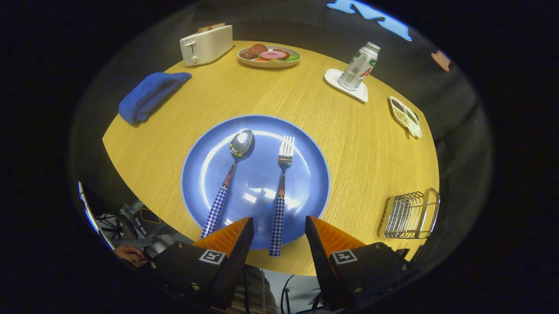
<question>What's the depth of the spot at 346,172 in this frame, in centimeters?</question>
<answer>23cm</answer>
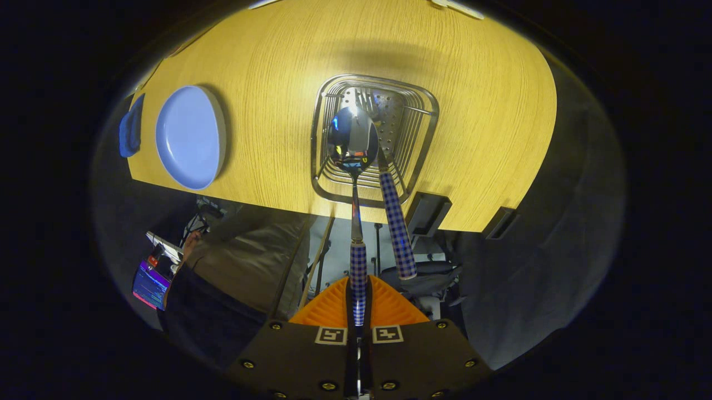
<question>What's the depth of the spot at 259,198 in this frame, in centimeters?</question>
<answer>27cm</answer>
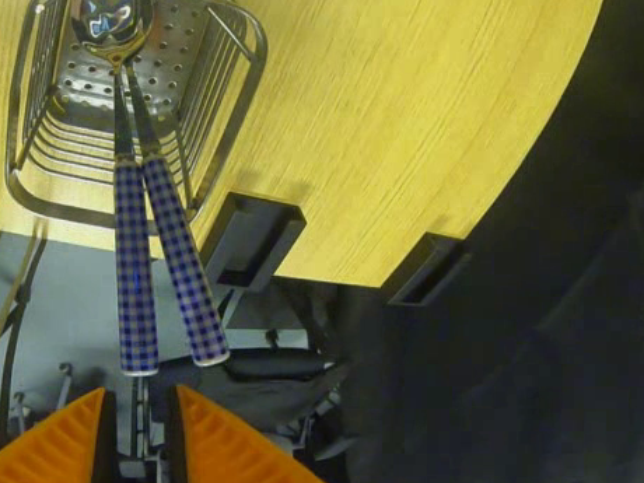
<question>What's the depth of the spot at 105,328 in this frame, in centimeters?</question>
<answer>144cm</answer>
